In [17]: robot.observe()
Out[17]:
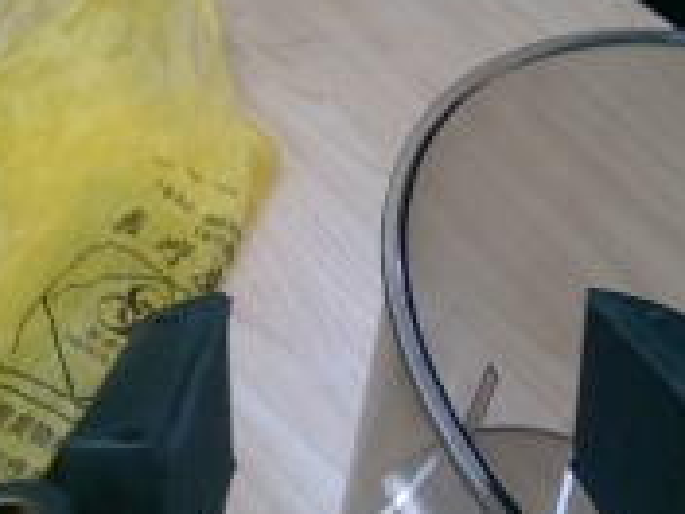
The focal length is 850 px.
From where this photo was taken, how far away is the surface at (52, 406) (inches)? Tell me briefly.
About 10.2 inches from the camera.
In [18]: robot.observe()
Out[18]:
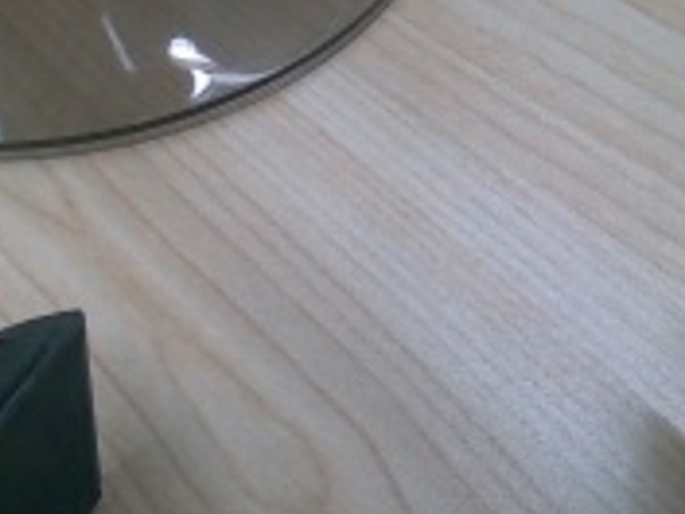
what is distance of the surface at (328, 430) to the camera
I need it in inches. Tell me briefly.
Somewhere near 4.1 inches.
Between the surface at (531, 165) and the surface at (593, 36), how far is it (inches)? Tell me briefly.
It comes to 1.2 inches.
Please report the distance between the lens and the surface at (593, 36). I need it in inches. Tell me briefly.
That's 5.6 inches.
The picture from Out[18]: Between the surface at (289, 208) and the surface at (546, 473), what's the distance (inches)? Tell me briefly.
My estimate is 2.0 inches.
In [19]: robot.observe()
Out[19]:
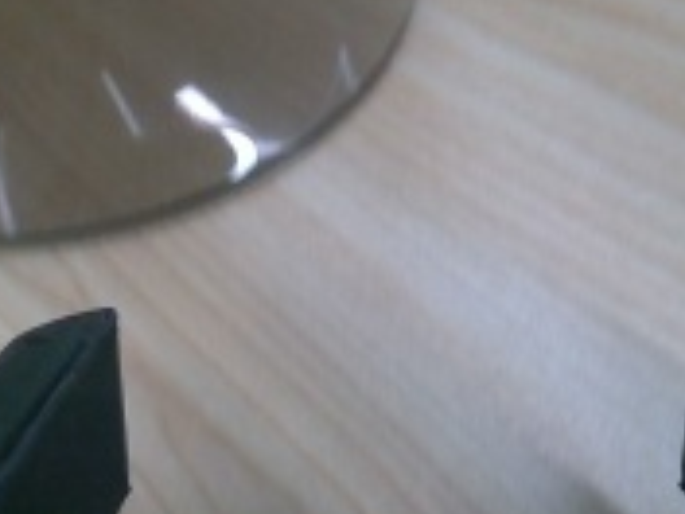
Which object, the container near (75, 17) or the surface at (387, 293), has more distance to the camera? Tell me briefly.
It would be the container near (75, 17).
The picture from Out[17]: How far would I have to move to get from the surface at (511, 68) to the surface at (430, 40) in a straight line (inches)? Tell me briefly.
Looks like 12.6 inches.
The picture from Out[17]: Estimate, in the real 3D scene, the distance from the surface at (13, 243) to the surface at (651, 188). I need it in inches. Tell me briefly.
Around 9.1 inches, point to point.
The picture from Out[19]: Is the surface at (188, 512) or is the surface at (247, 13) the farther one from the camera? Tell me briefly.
Probably the surface at (247, 13).
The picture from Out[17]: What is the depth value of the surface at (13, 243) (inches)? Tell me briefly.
Estimated at 12.5 inches.
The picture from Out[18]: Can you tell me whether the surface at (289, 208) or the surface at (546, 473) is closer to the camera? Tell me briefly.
It's the surface at (546, 473).
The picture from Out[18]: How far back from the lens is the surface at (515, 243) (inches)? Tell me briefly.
Close to 4.7 inches.
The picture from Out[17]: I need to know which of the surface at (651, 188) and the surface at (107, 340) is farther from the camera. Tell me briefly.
The surface at (107, 340) is farther.
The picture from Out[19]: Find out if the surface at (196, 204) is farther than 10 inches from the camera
no
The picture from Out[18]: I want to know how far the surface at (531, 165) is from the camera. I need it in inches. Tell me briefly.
Roughly 5.0 inches.
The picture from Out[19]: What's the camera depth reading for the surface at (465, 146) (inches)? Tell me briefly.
Close to 5.9 inches.
